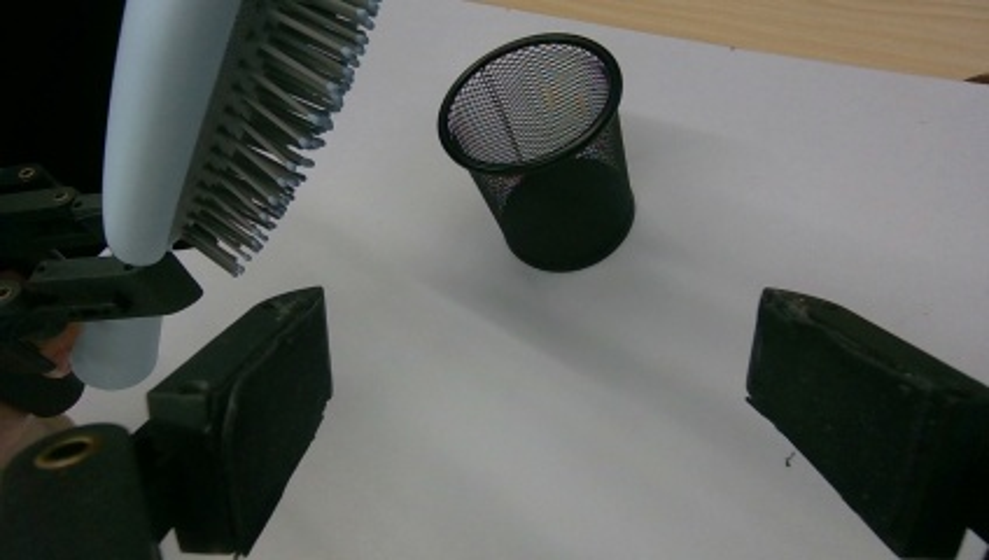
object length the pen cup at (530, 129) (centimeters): 12.5
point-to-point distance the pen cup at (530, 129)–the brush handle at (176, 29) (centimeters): 20.5
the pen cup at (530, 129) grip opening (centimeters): 8.0
